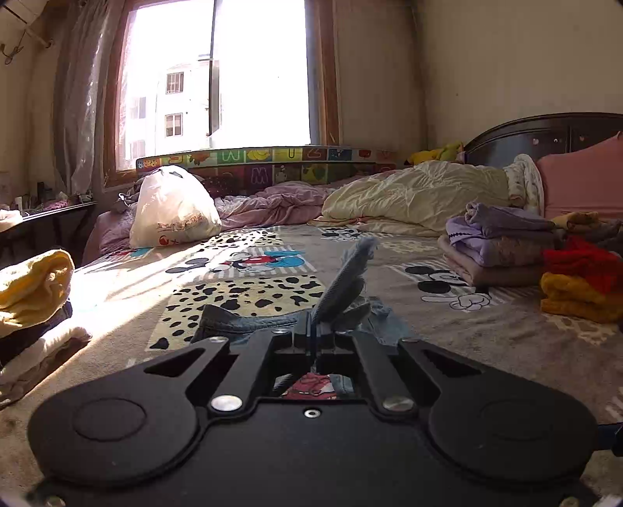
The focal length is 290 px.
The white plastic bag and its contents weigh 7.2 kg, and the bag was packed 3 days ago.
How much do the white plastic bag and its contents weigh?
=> 7.2 kg
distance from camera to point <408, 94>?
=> About 184.2 centimeters from the camera.
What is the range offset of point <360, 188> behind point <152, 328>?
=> My estimate is 83.5 centimeters.
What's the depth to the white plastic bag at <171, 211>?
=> Depth: 103.4 centimeters.
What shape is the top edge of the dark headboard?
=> Curved, like an arch
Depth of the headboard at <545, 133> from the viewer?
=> 94.7 centimeters from the camera.
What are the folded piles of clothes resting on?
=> They are resting on a bed with a patterned cover.
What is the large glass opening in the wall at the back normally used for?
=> It is a window, used to let in daylight and fresh air.
